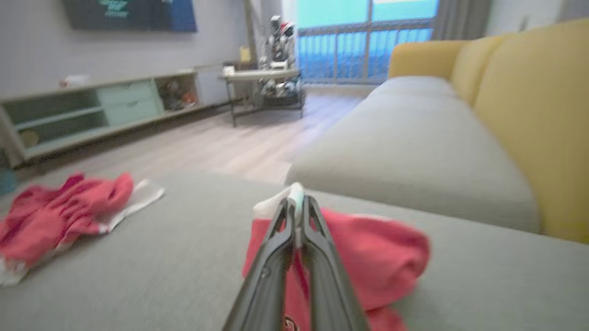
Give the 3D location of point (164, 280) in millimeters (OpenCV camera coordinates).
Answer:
(-142, 104, 244)

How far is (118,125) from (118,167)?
1.824 ft

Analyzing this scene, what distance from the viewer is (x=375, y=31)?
10.769 ft

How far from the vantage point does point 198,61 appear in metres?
2.720

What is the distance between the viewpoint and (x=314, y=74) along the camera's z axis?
3.978 m

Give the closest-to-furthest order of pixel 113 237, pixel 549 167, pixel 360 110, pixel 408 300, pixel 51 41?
pixel 408 300, pixel 113 237, pixel 549 167, pixel 360 110, pixel 51 41

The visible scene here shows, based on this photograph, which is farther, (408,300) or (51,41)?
(51,41)

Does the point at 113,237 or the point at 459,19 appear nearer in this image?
the point at 113,237

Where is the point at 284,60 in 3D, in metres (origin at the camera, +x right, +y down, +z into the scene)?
(-0.131, -1.509, 2.754)

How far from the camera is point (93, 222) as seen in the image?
32.2 cm

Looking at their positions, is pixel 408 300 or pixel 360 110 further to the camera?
pixel 360 110

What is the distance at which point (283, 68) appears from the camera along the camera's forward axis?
2774 millimetres

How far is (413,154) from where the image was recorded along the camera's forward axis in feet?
1.817

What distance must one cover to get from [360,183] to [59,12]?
2.491 metres

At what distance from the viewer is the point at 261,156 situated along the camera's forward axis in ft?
5.082

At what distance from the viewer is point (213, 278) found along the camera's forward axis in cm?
24.1

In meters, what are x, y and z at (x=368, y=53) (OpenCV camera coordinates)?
(1.134, -2.020, 3.449)

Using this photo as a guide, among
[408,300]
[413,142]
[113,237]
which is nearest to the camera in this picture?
[408,300]

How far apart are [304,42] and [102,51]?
296.0cm

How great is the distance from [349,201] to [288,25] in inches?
145.87

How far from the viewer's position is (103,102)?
5.552 ft

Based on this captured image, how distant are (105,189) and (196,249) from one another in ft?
0.635

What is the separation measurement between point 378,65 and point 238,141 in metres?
2.807
